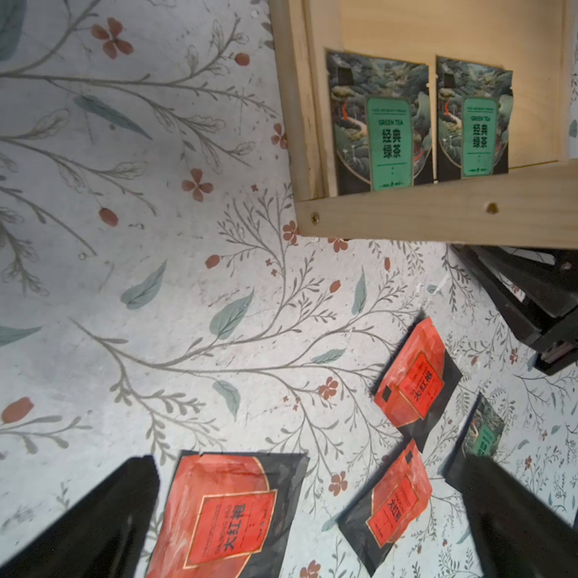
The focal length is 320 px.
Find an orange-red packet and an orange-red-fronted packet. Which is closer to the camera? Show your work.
Orange-red packet: pixel (233, 498), depth ≈ 19.1 cm
Orange-red-fronted packet: pixel (422, 376), depth ≈ 26.7 cm
Comparison: 19.1 < 26.7
Closer: orange-red packet
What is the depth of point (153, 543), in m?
0.17
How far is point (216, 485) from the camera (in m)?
0.18
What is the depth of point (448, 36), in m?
0.21
